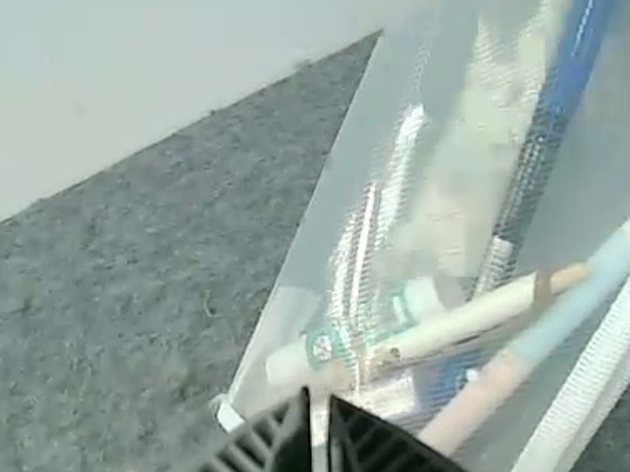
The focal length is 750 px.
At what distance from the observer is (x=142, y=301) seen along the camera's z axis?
14.34 inches

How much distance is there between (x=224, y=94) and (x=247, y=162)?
119 mm

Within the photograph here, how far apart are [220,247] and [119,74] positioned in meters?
0.17

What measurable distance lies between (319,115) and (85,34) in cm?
15.1

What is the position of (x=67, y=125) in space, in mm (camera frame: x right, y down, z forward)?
(-152, -67, 489)

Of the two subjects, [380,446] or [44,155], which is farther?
[44,155]

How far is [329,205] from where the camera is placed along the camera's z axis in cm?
37.0

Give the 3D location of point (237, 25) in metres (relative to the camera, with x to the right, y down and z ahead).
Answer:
(-0.050, -0.137, 0.508)

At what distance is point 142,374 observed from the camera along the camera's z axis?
13.04 inches

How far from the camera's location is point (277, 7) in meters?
0.52

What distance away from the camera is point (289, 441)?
111mm

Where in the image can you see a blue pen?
(560, 77)

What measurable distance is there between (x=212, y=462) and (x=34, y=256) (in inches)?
13.37

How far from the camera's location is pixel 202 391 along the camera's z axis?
0.32 metres

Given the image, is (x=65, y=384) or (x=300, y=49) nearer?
(x=65, y=384)

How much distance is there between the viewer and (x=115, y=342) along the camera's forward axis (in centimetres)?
35.0

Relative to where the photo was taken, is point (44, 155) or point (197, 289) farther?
point (44, 155)

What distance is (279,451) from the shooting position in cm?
10.7
